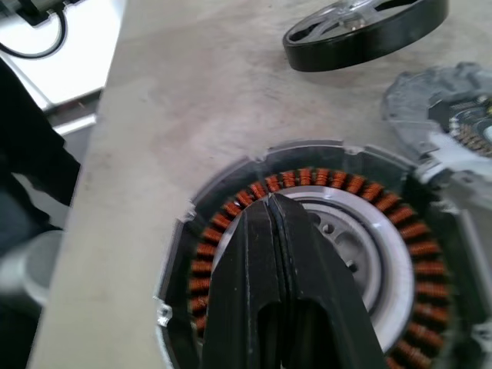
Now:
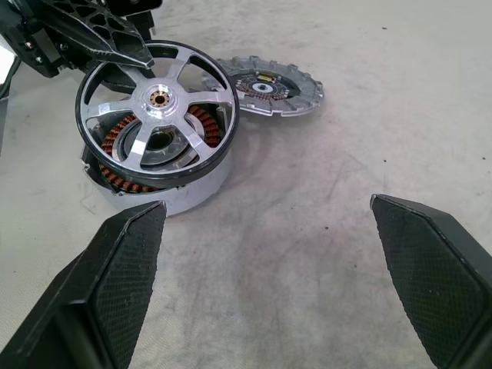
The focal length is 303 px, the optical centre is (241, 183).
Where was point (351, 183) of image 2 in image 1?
out of view
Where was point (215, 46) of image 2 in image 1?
hidden
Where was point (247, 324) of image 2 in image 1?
out of view
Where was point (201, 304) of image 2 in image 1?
out of view
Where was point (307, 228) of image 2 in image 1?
out of view
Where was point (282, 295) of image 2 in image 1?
out of view
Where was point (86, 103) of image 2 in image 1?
moved
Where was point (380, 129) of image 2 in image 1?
out of view
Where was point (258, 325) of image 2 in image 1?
out of view
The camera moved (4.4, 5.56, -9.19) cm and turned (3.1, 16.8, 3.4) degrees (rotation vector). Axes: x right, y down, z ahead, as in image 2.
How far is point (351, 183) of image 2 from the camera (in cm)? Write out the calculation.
Match in image 1: out of view, so can't triangulate
Depth ≈ 20.1 cm
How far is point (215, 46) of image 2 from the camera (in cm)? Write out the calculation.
Match in image 1: hidden, so can't triangulate
Depth ≈ 30.5 cm
